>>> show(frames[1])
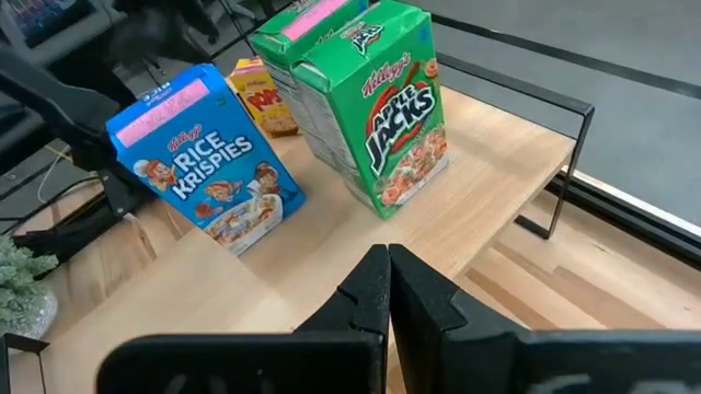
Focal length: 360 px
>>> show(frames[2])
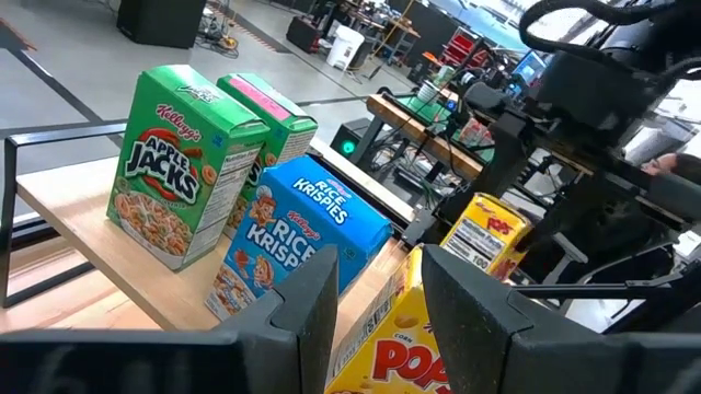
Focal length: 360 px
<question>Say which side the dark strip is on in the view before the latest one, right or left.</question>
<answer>right</answer>
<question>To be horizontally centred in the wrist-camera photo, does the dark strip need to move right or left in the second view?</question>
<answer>right</answer>
